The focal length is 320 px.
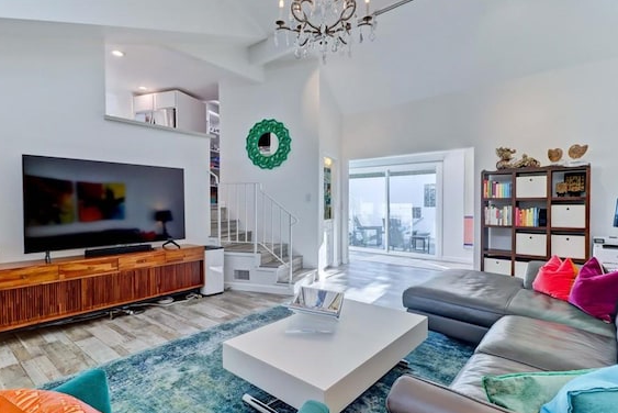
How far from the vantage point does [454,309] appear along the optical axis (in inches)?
101

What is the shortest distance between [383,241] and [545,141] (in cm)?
406

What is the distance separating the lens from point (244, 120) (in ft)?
18.9

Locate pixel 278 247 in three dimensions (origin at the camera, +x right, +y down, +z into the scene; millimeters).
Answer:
(-512, 686, 5234)

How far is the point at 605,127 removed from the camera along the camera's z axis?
156 inches

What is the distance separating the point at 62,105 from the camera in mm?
3383

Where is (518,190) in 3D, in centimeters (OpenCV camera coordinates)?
(283, -21, 439)

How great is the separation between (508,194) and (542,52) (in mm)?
1829

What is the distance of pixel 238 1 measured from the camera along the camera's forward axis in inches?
169

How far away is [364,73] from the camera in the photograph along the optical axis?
5315mm

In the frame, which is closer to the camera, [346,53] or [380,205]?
[346,53]

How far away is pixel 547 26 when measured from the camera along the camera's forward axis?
3938 millimetres

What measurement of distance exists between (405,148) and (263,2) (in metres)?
3.09

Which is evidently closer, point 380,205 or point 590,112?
point 590,112

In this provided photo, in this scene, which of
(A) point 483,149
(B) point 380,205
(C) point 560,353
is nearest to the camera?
(C) point 560,353

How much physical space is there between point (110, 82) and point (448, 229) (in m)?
7.29

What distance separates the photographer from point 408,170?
7471 millimetres

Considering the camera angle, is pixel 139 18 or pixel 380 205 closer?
pixel 139 18

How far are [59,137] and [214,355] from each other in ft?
9.30

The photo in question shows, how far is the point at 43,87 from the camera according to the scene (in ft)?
10.7

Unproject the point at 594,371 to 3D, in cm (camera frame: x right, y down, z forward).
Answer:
(83, 48, 94)

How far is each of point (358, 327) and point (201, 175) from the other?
350 centimetres

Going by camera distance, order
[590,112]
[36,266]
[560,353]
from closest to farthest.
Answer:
[560,353]
[36,266]
[590,112]
